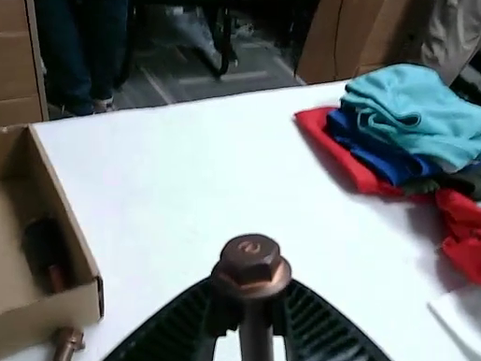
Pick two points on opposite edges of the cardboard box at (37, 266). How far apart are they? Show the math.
True span ≈ 14.6 cm
Edge pixels: (37, 137), (37, 342)
Span in pixels = 342 - 137 = 205 px
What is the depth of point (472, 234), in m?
0.39
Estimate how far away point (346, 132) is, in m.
0.48
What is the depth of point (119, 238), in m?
0.33
